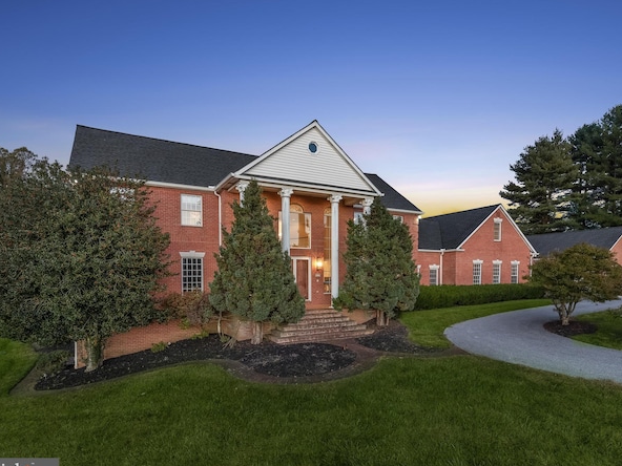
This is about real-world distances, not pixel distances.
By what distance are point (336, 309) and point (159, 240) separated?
27.7 feet

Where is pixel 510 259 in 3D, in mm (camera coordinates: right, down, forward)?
(17069, 2288, 26347)

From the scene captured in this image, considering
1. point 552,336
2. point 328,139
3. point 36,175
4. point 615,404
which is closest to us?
point 615,404

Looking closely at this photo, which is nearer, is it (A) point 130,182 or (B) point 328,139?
(A) point 130,182

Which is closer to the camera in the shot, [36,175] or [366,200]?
[36,175]

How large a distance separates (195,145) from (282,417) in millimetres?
16387

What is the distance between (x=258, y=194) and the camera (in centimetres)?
1214

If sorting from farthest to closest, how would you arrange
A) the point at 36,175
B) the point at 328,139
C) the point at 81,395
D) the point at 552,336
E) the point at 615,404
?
the point at 328,139 → the point at 552,336 → the point at 36,175 → the point at 81,395 → the point at 615,404

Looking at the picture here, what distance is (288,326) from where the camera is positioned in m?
12.5

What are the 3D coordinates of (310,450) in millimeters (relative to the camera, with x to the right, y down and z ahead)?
(-7, 3497, 4958)

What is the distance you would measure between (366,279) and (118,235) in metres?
9.65

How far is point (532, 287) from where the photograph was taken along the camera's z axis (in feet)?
78.5

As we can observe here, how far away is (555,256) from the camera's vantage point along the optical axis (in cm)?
1387

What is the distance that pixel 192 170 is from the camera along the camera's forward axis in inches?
623

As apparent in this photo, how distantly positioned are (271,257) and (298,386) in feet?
17.0

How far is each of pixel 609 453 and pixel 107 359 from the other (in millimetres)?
13750

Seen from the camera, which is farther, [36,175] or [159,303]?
[159,303]

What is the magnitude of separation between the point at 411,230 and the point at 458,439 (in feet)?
58.2

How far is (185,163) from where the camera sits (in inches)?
640

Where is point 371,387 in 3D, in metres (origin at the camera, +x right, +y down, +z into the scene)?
(1.44, 3.68, 7.33)

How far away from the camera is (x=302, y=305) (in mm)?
12129

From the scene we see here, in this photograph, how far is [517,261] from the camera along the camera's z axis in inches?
1049

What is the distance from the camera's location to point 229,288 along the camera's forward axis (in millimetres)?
11476
